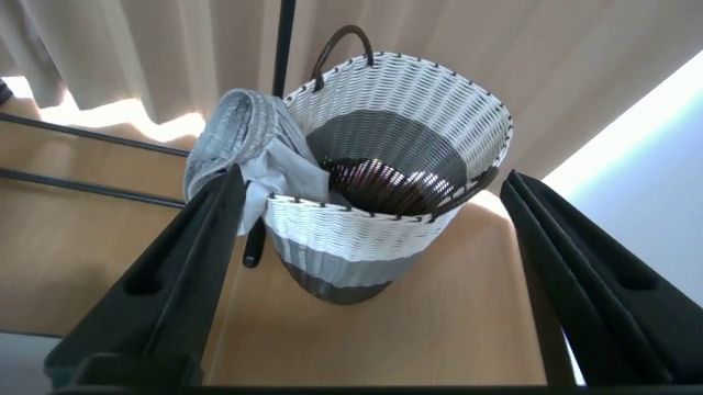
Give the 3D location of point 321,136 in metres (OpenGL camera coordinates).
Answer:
(-0.065, 0.133, -0.763)

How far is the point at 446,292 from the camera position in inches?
38.64

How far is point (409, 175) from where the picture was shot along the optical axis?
36.69 inches

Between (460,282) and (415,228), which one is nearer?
(415,228)

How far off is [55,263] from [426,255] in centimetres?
90.4

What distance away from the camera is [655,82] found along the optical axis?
2.743 ft

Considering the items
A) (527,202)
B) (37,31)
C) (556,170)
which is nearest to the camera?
(527,202)

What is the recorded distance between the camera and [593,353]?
4.51 inches

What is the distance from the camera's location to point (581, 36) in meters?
0.749

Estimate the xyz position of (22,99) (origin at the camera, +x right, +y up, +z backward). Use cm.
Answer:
(-89.0, 27.0, -94.6)

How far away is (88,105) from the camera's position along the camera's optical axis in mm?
961

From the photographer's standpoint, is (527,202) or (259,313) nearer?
(527,202)

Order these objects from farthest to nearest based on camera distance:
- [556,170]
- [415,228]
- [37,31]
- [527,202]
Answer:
1. [556,170]
2. [37,31]
3. [415,228]
4. [527,202]

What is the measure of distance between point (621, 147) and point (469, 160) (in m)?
0.425

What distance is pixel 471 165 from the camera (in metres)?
0.801

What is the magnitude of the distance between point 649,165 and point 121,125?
1.344 m

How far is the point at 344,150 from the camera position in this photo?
2.873 feet

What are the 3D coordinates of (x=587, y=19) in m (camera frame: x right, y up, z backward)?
(0.476, 0.365, -0.715)

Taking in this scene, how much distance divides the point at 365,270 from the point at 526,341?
61.8 cm

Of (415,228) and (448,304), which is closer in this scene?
(415,228)

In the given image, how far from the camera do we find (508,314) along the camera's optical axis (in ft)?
3.264

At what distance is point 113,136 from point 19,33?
0.283m

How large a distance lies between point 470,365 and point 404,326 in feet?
0.629
